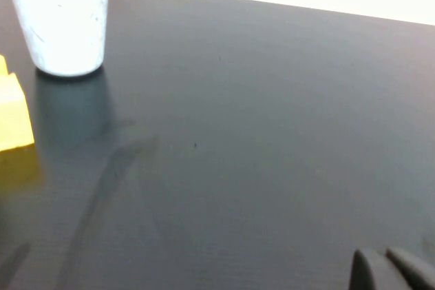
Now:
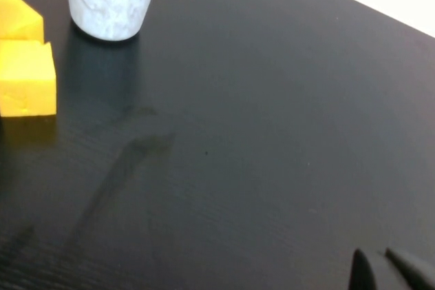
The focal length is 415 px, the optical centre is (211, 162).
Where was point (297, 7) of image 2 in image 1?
[246, 20]
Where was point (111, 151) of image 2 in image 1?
[97, 162]
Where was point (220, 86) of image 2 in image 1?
[192, 90]
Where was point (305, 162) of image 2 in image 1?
[296, 134]
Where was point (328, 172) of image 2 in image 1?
[321, 137]
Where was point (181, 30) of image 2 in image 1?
[142, 56]
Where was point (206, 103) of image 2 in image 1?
[183, 106]
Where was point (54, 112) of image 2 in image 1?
[32, 141]
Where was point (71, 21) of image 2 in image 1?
[35, 69]
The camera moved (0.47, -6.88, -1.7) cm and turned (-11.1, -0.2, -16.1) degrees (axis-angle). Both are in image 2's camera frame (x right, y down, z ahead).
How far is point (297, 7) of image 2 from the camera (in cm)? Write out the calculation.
Match in image 1: (246, 20)
Lens distortion: small
Without the rotation = (246, 20) rotated by (11.1, 0.2, 16.1) degrees = (304, -59)
Parallax in y = -59 - 7 = -66 px
Pixels from centre = -59 - 162 = -221 px
Depth = (focal length * move down - pixels from centre * move ahead) / parallax = (415 * (-6.88) - (-221) * (-1.7)) / (-66) = (-2855.2 - 375.7) / (-66) = -3230.9 / (-66) = 49.0 cm
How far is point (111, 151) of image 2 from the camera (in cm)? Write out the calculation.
Match in image 1: (97, 162)
Lens distortion: small
Without the rotation = (97, 162) rotated by (11.1, 0.2, 16.1) degrees = (112, 49)
Parallax in y = 49 - 151 = -102 px
Pixels from centre = 49 - 162 = -113 px
Depth = (focal length * move down - pixels from centre * move ahead) / parallax = (415 * (-6.88) - (-113) * (-1.7)) / (-102) = (-2855.2 - 192.1) / (-102) = -3047.3 / (-102) = 29.9 cm
